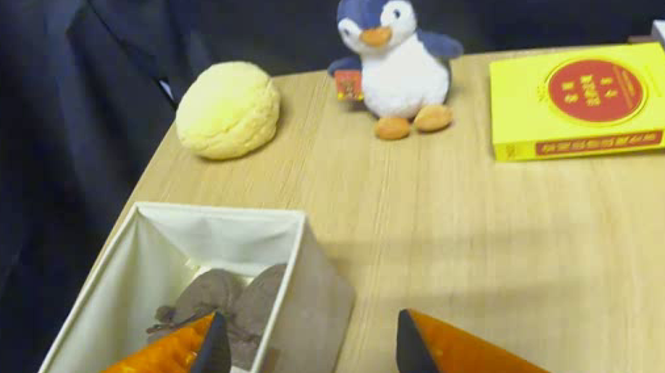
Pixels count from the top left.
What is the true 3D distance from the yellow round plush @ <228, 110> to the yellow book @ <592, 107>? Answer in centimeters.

around 47.5 cm

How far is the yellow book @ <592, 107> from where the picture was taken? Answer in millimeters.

around 433 mm

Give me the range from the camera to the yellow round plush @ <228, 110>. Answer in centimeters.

around 58.9 cm

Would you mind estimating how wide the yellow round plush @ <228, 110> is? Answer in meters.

around 0.149 m

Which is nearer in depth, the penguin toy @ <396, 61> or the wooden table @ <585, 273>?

the wooden table

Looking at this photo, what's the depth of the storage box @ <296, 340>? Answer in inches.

around 11.2 in

